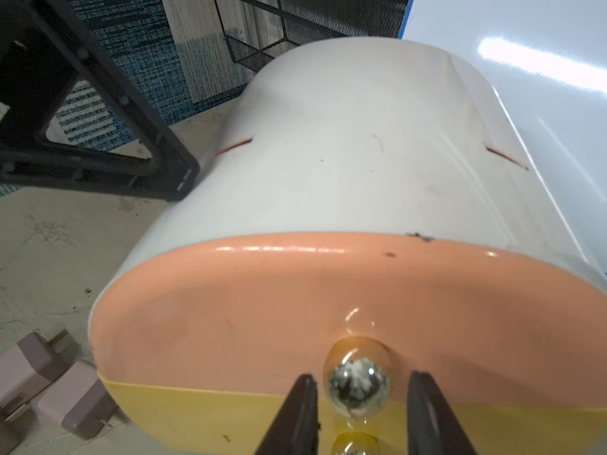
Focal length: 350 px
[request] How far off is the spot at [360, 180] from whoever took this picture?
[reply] Its depth is about 11.3 centimeters.
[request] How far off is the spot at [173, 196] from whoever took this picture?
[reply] Its depth is about 13.8 centimeters.
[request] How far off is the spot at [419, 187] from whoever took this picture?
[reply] Its depth is about 10.9 centimeters.
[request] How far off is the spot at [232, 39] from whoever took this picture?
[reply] Its depth is about 70.0 centimeters.
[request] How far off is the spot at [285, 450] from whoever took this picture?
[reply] Its depth is about 7.3 centimeters.
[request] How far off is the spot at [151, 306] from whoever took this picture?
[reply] Its depth is about 11.7 centimeters.
